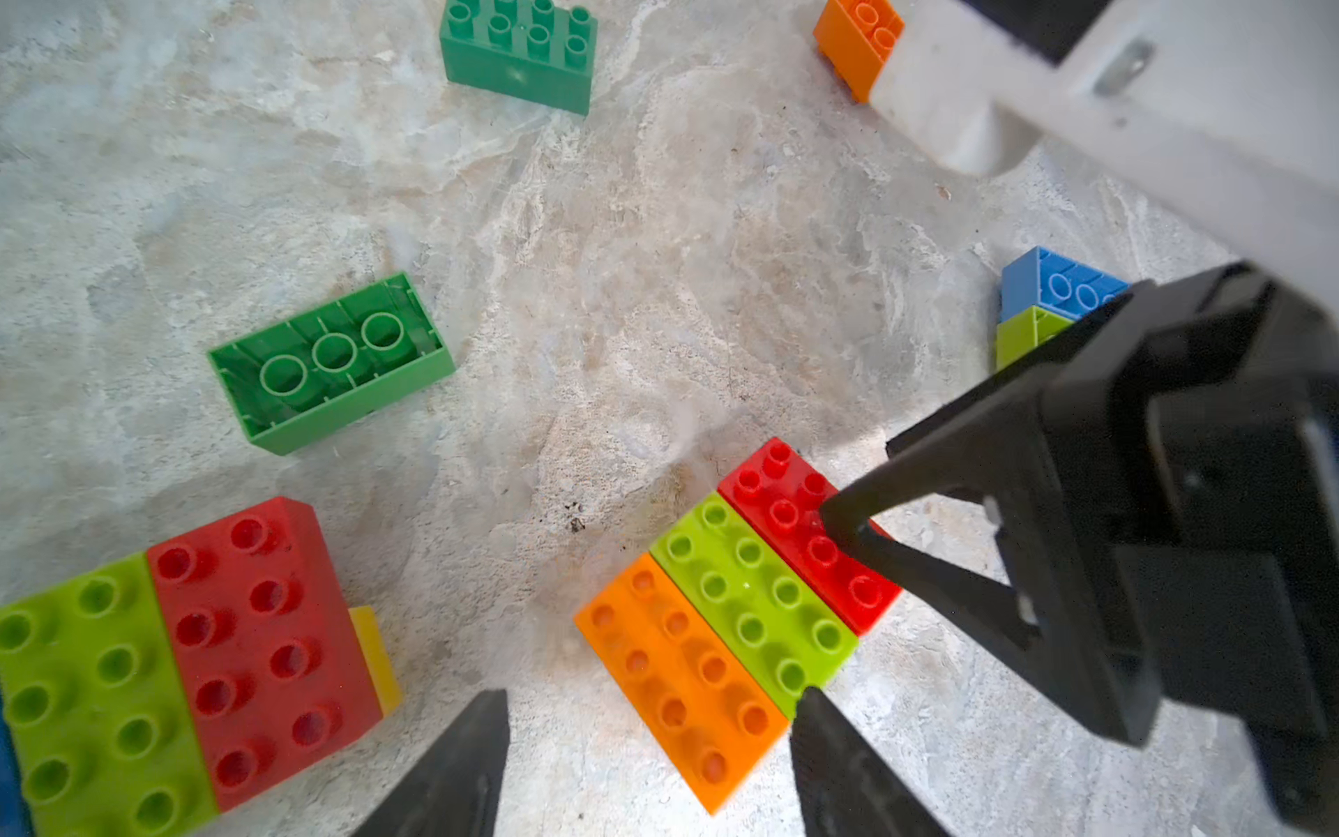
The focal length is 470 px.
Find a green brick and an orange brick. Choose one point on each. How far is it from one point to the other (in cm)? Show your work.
Green brick: at (783, 632), depth ≈ 14.0 cm
Orange brick: at (713, 719), depth ≈ 13.1 cm
Difference across the image ≈ 2.9 cm
Depth difference = 14.0 - 13.1 = 0.9 cm
Distance = sqrt(difference across the image^2 + depth difference^2) = sqrt(2.9^2 + 0.9^2) = 3.0 cm
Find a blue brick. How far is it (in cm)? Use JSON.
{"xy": [1048, 280], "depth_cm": 22.2}
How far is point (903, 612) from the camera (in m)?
0.190
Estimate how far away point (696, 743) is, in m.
0.129
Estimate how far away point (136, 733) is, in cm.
10.6
